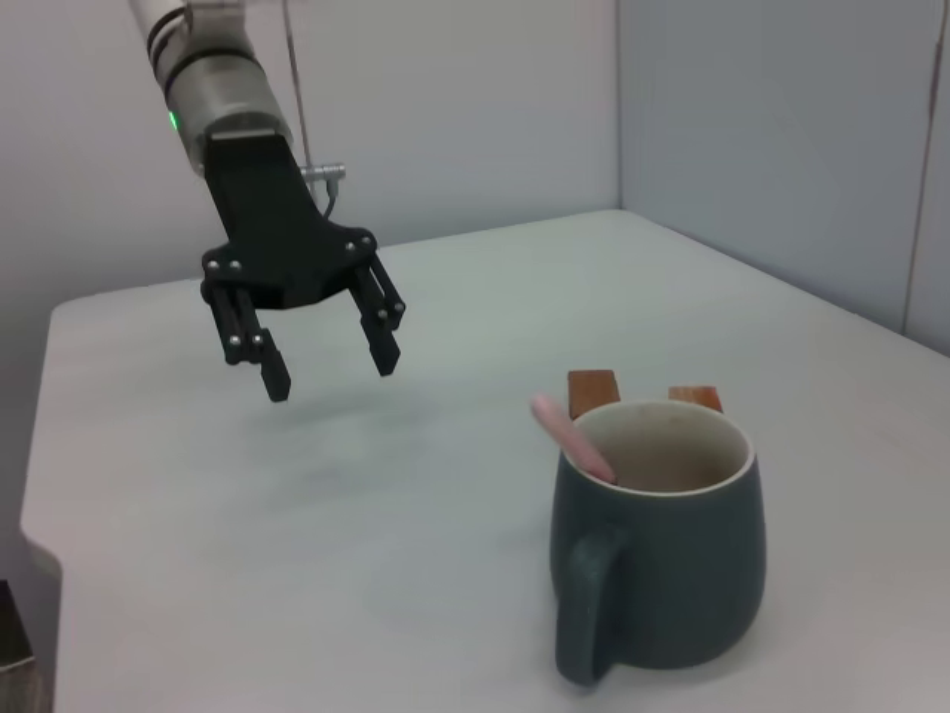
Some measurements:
Along the camera's viewing axis, the mug located at (658, 553) is 34.7 cm out.
The estimated width of the mug located at (658, 553) is 8.9 cm.
Taking depth into account, the mug located at (658, 553) and the pale pink spoon located at (552, 416) are 6.6 cm apart.
